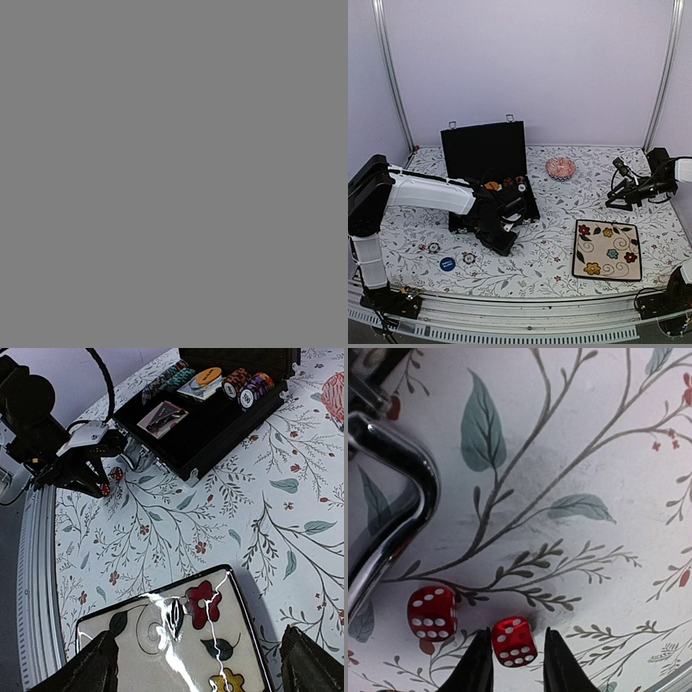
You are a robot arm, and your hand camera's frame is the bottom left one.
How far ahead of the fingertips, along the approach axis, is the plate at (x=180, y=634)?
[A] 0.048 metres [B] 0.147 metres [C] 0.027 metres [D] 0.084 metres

[D]

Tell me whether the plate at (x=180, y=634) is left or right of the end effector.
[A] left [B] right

[A]

